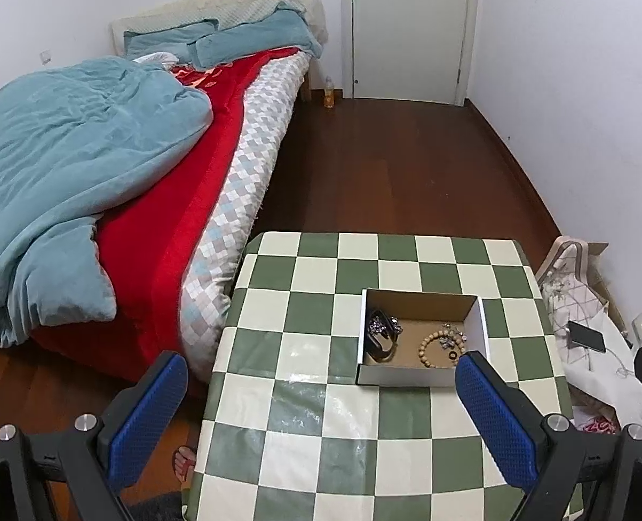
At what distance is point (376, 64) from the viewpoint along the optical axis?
1.96 m

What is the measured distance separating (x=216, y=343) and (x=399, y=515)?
1.303 feet

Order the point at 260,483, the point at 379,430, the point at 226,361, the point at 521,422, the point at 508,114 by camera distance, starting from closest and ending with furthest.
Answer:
the point at 521,422 < the point at 260,483 < the point at 379,430 < the point at 226,361 < the point at 508,114

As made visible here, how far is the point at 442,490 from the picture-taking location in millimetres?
321

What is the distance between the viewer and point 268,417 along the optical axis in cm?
40.2

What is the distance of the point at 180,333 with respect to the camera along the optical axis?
51.5 cm

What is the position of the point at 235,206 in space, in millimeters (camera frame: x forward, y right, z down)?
(692, -188, -117)

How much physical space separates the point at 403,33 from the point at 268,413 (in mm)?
2272

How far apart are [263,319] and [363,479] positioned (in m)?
0.28

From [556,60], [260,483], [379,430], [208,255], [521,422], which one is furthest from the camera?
[556,60]

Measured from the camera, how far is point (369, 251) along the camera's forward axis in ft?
1.95

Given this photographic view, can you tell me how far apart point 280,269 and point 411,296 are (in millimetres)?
237

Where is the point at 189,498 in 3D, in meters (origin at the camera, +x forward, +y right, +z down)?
(0.319, -0.172, 0.312)

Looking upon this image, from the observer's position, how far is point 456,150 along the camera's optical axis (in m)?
1.67

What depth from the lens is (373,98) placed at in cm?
216.5

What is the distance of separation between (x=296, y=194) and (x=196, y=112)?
0.67 meters

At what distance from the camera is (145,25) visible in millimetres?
1618

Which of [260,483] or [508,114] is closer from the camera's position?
[260,483]

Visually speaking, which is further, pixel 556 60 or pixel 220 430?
pixel 556 60

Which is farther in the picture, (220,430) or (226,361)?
(226,361)

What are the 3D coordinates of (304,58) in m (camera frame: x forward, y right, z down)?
(1.536, -0.086, -1.095)

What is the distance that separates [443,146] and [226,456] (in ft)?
5.91

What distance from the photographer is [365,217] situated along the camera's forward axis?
1301mm
